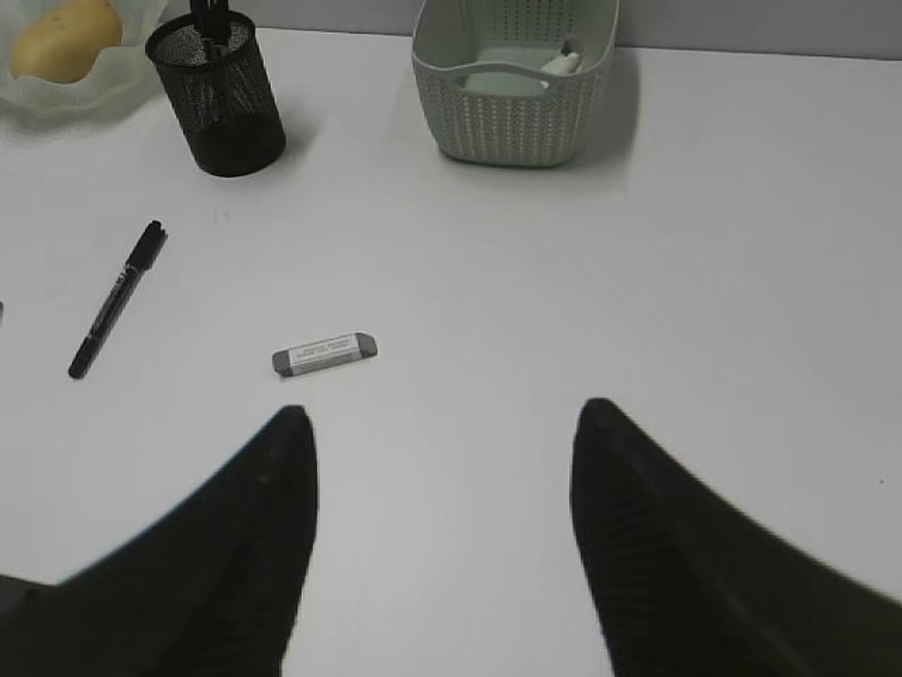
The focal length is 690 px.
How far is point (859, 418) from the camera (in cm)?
39.0
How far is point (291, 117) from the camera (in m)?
0.614
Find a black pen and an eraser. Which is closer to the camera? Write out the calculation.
Black pen: pixel (145, 253), depth: about 50.8 cm
Eraser: pixel (336, 351), depth: about 43.3 cm
Depths: 43.3 < 50.8
Closer: eraser
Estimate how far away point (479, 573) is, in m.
0.349
